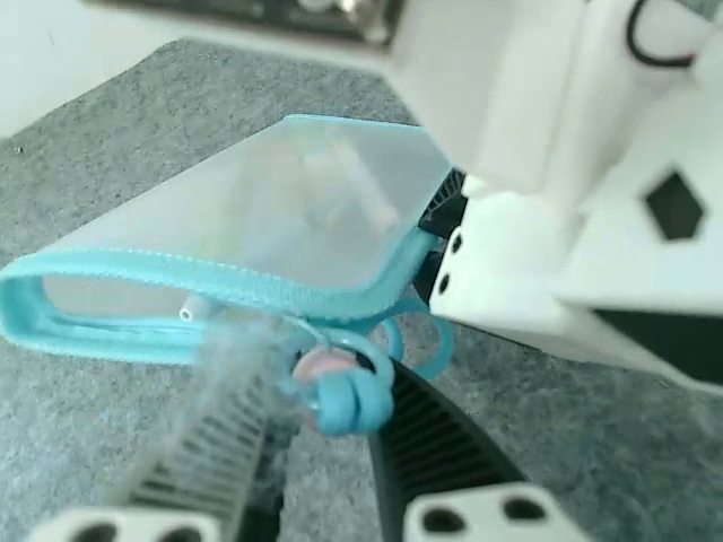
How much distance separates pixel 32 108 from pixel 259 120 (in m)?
0.23

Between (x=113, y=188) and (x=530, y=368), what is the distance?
0.946 ft

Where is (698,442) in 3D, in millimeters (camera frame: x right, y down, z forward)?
(130, 64, 196)

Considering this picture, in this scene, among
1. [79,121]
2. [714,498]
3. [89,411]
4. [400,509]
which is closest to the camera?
[400,509]

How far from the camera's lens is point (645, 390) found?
20.7 cm

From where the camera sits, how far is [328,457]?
24.3cm

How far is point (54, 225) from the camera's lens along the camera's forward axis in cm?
35.5

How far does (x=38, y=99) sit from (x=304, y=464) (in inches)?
14.57

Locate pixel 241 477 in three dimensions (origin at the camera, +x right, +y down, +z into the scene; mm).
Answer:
(-20, 34, 86)

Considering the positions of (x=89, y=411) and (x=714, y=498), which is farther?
(x=89, y=411)

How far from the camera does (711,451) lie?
0.19 m

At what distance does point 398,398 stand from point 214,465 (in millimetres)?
39

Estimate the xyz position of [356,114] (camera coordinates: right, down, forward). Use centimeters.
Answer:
(-0.2, -9.4, 30.0)

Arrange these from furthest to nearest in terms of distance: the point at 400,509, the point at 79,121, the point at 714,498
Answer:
the point at 79,121 > the point at 714,498 > the point at 400,509

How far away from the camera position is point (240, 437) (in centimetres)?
9.2

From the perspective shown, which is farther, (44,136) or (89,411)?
(44,136)

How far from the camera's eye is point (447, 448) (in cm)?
9.1

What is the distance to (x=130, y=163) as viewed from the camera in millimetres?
349

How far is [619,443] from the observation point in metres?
0.20

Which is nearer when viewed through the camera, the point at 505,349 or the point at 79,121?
the point at 505,349

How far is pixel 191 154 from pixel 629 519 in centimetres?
30.6

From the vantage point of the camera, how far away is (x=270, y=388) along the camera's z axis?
102mm

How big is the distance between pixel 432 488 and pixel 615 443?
0.15 meters
